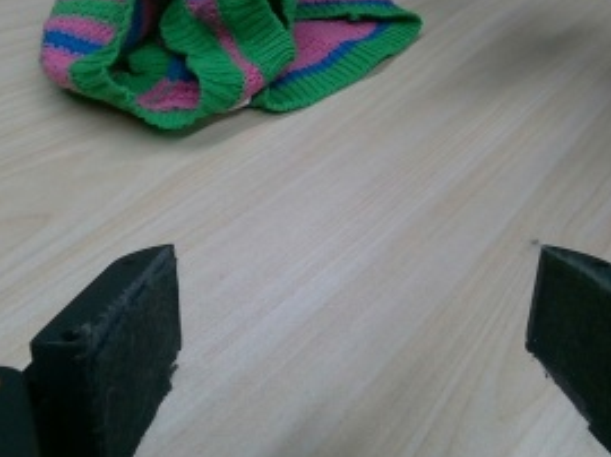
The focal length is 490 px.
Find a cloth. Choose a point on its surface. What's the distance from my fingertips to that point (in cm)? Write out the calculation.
Where the fingertips would meet: pixel (354, 277), depth: about 11.4 cm
Cloth: pixel (218, 35), depth: about 23.6 cm
Ahead = object depth - fingertip depth = 23.6 - 11.4 = 12.2 cm
Right of the fingertips: about -5.5 cm
Down from the fingertips: about -10.9 cm
Distance = sqrt(ahead^2 + right^2 + down^2) = sqrt(12.2^2 + (-5.5)^2 + (-10.9)^2) = 17.3 cm
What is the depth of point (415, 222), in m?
0.21
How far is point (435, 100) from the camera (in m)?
0.27
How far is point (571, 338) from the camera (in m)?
0.09
